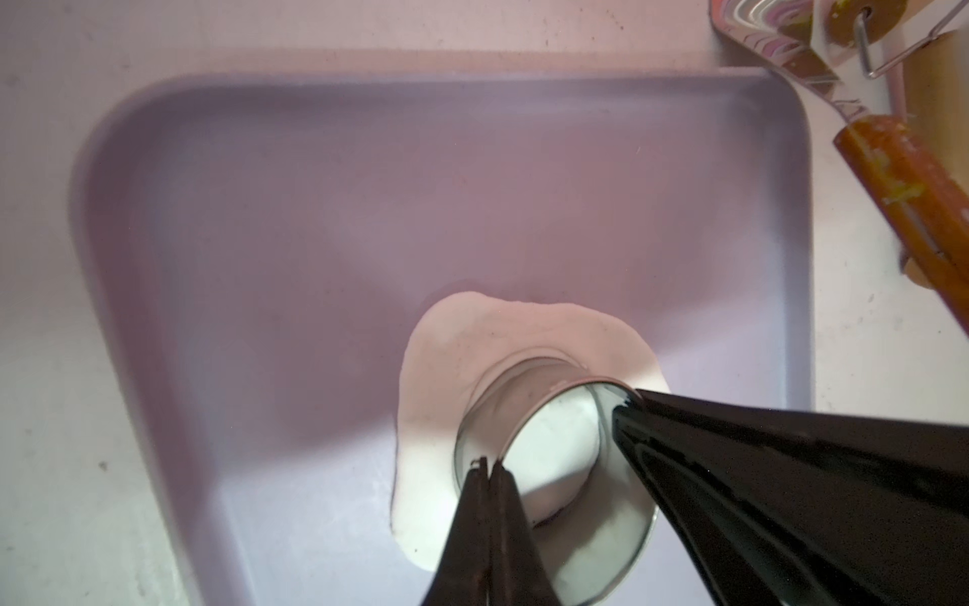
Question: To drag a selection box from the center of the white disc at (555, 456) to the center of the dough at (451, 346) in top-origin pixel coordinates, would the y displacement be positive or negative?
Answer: Negative

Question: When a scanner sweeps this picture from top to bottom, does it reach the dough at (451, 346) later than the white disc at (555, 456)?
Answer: No

